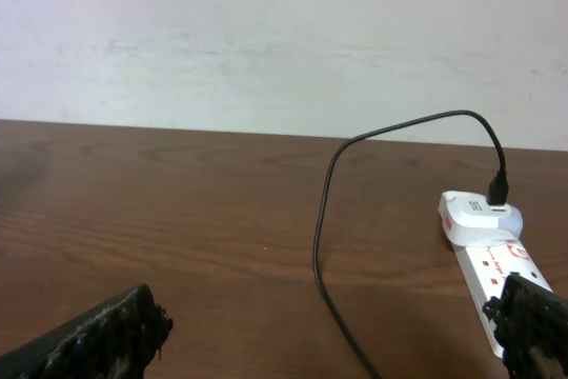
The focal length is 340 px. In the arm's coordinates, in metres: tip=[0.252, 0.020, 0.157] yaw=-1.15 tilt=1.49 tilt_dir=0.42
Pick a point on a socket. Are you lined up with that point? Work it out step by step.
Socket: at (491, 263)
Spot straight below the gripper: below the picture
Gap right in the picture: about 0.159 m
Gap up in the picture: about 0.173 m
Picture right, in the arm's axes = (cos(yaw), sin(yaw)) = (cos(-1.15), sin(-1.15)) = (0.408, -0.913)
Picture up, in the arm's axes = (-sin(yaw), cos(yaw)) = (0.913, 0.408)
Move = gap right * picture right + gap up * picture up = 0.159 * (0.408, -0.913) + 0.173 * (0.913, 0.408) = (0.223, -0.075) m
New position = tip + move = (0.252, 0.020) + (0.223, -0.075) = (0.475, -0.055) m
Length of the move = sqrt(0.223^2 + (-0.075)^2) = 0.235 m
Lined up (within 0.02 m)? 0.235 >= 0.02, so no
